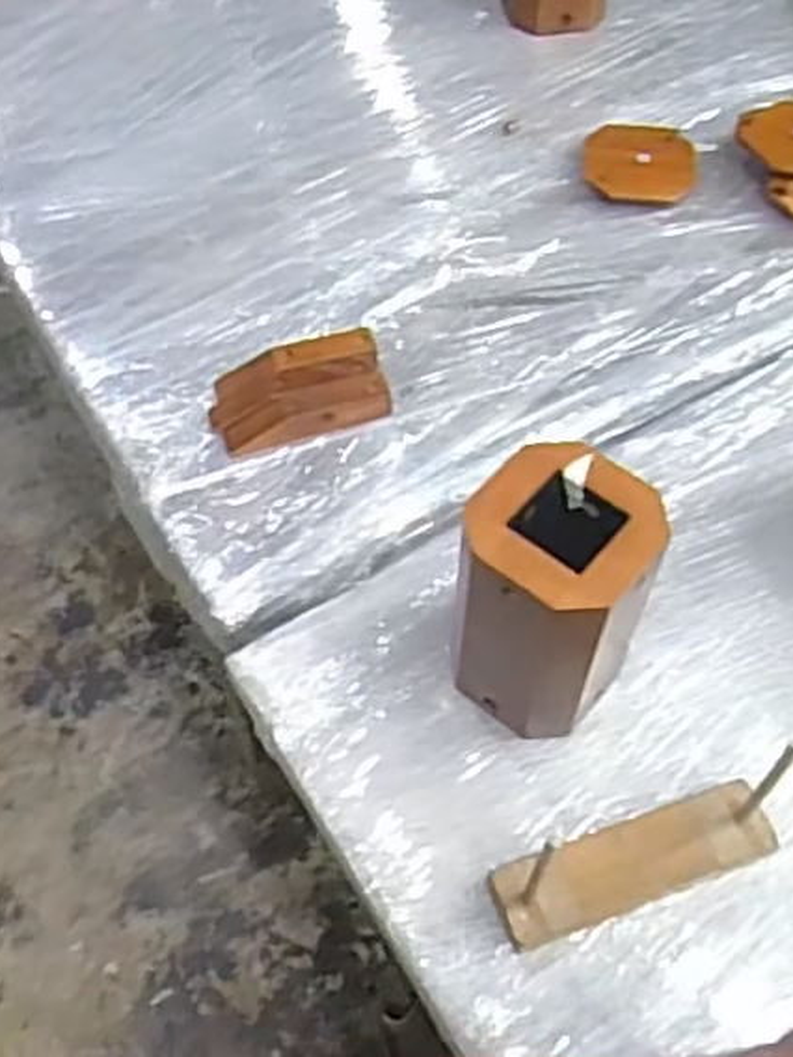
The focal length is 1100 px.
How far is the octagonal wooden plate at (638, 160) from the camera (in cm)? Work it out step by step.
Edges: (579, 165), (697, 165)
Actual size: about 10.6 cm
Size in pixels = 697 - 579 = 118 px
Distance = focal length * actual size / size in pixels = 1100 * 10.6 / 118 = 98.8 cm
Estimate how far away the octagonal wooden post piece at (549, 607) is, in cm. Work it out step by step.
Edges: (562, 441), (562, 737)
Actual size: about 17.6 cm
Size in pixels = 737 - 441 = 296 px
Distance = focal length * actual size / size in pixels = 1100 * 17.6 / 296 = 65.4 cm
